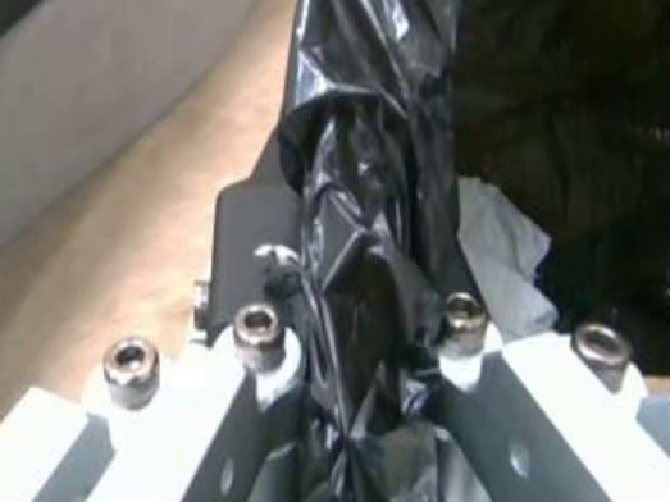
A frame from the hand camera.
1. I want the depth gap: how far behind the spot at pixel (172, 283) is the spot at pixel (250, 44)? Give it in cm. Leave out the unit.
19.9
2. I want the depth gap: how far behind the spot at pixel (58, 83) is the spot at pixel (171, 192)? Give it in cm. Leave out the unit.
8.4
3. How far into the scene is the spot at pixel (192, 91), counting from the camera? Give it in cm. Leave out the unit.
70.2
